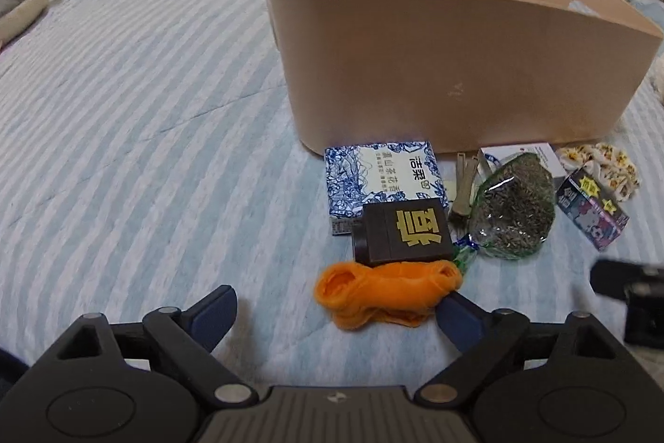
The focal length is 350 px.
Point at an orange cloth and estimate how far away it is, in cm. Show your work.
Location: (383, 288)
Endpoints: (313, 296), (447, 294)
Size in pixels = sqrt((447 - 313)^2 + (296 - 294)^2) = 134 px
True size: about 5.6 cm
Depth = focal length * true size / size in pixels = 350 * 5.6 / 134 = 14.6 cm
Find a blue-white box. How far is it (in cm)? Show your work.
Location: (383, 178)
Endpoints: (327, 192), (437, 166)
Size in pixels = sqrt((437 - 327)^2 + (192 - 166)^2) = 113 px
True size: about 6.3 cm
Depth = focal length * true size / size in pixels = 350 * 6.3 / 113 = 19.5 cm
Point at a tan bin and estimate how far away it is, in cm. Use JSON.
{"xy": [453, 70], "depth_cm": 16.3}
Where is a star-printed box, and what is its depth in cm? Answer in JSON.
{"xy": [592, 207], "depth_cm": 17.4}
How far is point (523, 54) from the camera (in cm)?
15.5
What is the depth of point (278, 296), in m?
0.168
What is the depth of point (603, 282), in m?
0.128
